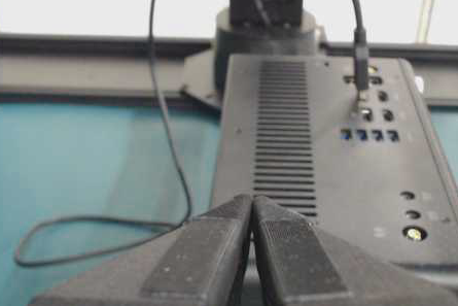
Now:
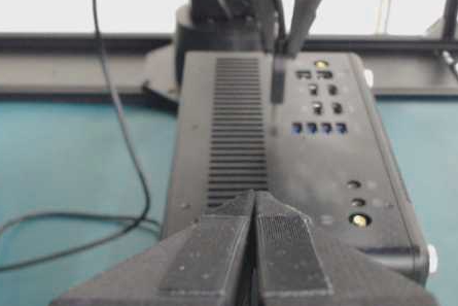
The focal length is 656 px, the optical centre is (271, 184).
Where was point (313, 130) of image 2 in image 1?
[363, 137]
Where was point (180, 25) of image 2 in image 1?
[220, 29]
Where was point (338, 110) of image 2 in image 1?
[388, 117]
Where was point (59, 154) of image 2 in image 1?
[96, 156]
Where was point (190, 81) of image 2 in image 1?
[234, 85]
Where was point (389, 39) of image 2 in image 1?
[433, 48]
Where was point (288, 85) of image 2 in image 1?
[336, 90]
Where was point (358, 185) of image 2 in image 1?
[412, 197]
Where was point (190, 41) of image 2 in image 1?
[230, 46]
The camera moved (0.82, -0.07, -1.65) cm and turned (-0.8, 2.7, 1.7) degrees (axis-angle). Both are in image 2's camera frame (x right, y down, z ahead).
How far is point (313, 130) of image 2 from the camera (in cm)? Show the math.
In image 1: (363, 137)
Lens distortion: small
Corrected for the turn = (363, 137) rotated by (0.8, -2.7, -1.7) degrees = (330, 126)
Disparity in x = 330 − 313 = 17 px
Pixels from centre = 330 − 271 = 59 px
Depth = (focal length × move right − pixels from centre × move ahead) ÷ disparity = (656 × 0.82 − 59 × (-1.65)) ÷ 17 = (537.92 − (-97.35)) ÷ 17 = 635.27 ÷ 17 = 37.4 cm
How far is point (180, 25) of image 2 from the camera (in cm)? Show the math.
In image 1: (220, 29)
Lens distortion: small
Corrected for the turn = (220, 29) rotated by (0.8, -2.7, -1.7) degrees = (184, 21)
Disparity in x = 184 − 180 = 4 px, too small to triangulate
Depth ≈ 78.1 cm
